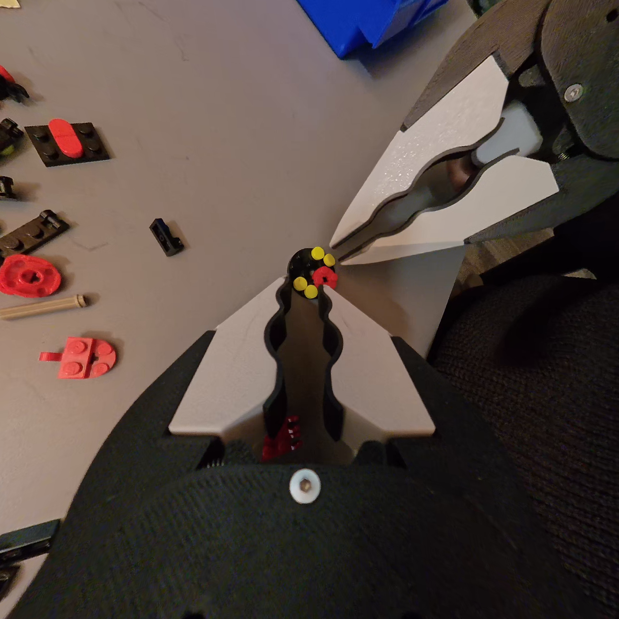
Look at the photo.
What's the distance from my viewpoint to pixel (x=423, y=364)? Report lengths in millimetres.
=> 83 mm
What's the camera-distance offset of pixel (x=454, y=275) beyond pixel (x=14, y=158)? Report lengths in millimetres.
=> 120 mm
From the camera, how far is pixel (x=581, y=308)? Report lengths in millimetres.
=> 184 mm
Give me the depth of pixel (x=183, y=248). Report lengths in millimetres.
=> 132 mm
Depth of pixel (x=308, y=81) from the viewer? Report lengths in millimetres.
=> 186 mm
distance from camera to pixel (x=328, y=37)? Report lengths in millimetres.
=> 196 mm
